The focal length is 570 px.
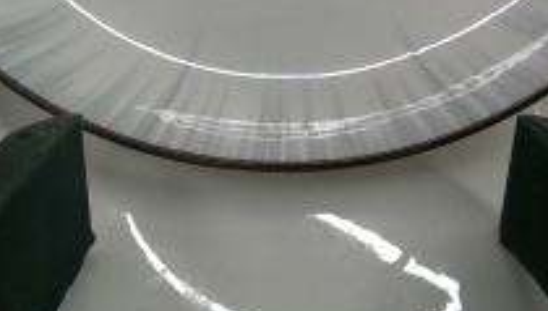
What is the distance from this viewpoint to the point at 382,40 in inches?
5.10

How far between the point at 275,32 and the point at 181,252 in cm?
5.7

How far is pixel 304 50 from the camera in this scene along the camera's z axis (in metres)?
0.130

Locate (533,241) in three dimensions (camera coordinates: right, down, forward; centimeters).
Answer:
(3.9, 1.3, 8.7)

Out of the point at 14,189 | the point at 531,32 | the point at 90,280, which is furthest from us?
the point at 531,32

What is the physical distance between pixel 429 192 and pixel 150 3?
0.077 m

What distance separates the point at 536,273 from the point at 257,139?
5.7 cm

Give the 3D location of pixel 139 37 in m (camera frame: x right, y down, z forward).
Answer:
(-0.031, -0.027, 0.126)

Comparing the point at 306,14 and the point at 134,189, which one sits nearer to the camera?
the point at 134,189

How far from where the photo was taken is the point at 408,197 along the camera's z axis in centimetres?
11.6

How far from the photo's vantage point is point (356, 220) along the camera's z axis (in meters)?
0.113

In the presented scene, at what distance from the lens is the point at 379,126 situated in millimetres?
112

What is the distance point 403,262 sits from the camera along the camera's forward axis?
10.8cm

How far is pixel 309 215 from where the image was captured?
0.374 ft

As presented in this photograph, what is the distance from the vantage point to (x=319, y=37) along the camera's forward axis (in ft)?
0.436

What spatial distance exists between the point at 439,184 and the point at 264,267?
3.9 cm

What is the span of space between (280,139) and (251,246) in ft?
0.076

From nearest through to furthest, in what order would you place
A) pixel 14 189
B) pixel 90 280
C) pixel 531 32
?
pixel 14 189 → pixel 90 280 → pixel 531 32

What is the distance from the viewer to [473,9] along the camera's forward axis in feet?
0.404

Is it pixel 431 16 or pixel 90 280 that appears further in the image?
pixel 431 16

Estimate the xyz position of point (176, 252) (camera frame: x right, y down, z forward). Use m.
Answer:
(-0.019, 0.018, 0.110)

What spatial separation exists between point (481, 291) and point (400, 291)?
0.55 inches

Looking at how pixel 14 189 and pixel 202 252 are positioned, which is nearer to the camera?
pixel 14 189
